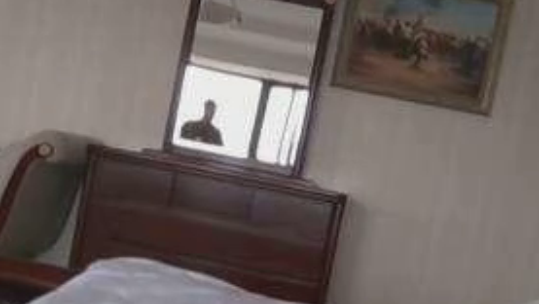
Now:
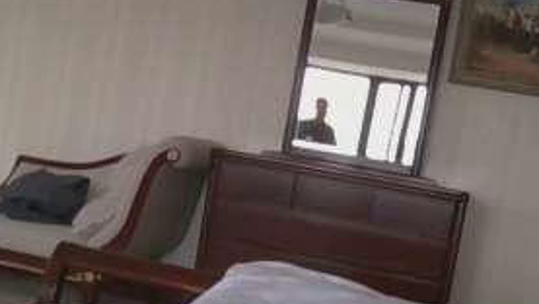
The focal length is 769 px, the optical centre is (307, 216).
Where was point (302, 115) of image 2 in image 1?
[187, 116]
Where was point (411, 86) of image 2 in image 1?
[293, 89]
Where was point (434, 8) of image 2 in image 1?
[317, 12]
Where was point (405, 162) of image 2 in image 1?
[285, 163]
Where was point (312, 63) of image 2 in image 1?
[193, 62]
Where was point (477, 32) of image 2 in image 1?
[359, 37]
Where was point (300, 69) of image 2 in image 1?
[181, 68]
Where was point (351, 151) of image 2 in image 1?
[232, 151]
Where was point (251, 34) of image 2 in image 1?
[133, 29]
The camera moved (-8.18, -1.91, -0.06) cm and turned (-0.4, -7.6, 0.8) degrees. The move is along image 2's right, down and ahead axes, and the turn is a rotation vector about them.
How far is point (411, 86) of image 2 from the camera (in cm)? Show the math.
Same point in image 1: (293, 89)
Lens distortion: small
Without the rotation = (293, 89) rotated by (0.4, 7.6, -0.8) degrees = (394, 82)
Disparity in x = 394 - 411 = -17 px
Pixels from centre = 394 - 307 = 87 px
Depth = (focal length * move right - pixels from centre * move ahead) / disparity = (769 * (-8.18) - 87 * (-0.06)) / (-17) = (-6290.42 - (-5.22)) / (-17) = -6285.2 / (-17) = 369.7 cm
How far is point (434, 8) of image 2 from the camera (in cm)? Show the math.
Same point in image 1: (317, 12)
Lens distortion: small
Without the rotation = (317, 12) rotated by (0.4, 7.6, -0.8) degrees = (417, 3)
Disparity in x = 417 - 434 = -17 px
Pixels from centre = 417 - 307 = 110 px
Depth = (focal length * move right - pixels from centre * move ahead) / disparity = (769 * (-8.18) - 110 * (-0.06)) / (-17) = (-6290.42 - (-6.6)) / (-17) = -6283.82 / (-17) = 369.6 cm
